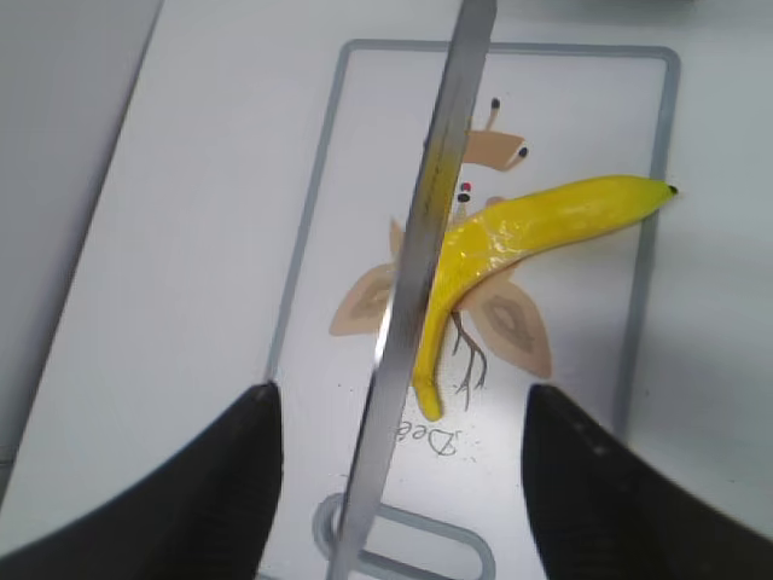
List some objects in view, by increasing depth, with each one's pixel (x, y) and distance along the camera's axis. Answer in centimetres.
1. yellow banana: [501, 235], 33.4 cm
2. white cutting board: [576, 117], 36.6 cm

